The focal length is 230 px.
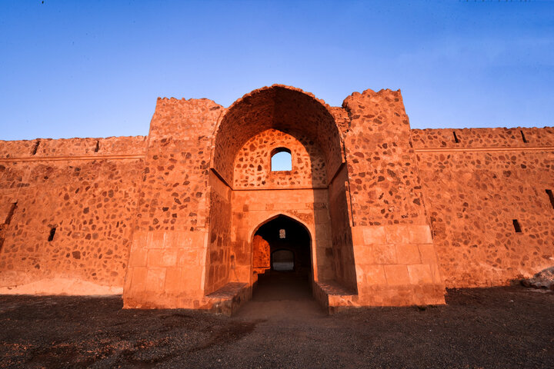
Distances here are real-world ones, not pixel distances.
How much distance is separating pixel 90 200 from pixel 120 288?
3.20 m

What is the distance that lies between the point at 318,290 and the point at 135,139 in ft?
27.1

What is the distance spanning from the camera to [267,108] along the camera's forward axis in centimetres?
762

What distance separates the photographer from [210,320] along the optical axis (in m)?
4.90

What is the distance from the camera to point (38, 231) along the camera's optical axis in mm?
7723

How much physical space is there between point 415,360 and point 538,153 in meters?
9.86

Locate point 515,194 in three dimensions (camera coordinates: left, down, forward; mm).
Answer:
(-8059, 352, 7836)

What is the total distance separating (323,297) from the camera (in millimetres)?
5957

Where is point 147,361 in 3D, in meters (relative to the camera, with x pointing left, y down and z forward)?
(1.70, 2.32, 3.03)

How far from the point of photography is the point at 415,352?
3.19 metres

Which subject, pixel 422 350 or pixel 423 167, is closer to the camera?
pixel 422 350

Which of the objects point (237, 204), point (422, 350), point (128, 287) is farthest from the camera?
point (237, 204)

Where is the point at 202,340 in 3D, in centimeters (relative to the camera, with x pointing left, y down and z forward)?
(122, 257, 380)

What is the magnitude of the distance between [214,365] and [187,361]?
392 millimetres

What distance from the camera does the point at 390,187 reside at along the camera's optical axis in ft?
19.2

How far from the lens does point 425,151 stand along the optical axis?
8281mm

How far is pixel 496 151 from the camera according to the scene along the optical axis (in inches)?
327

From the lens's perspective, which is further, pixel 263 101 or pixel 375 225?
pixel 263 101

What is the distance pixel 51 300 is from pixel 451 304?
1051 cm

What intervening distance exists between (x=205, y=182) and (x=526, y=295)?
887 cm

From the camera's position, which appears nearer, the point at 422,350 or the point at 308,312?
the point at 422,350

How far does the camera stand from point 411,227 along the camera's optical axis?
18.2ft

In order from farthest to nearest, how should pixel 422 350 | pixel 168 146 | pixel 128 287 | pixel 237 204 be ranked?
pixel 237 204
pixel 168 146
pixel 128 287
pixel 422 350
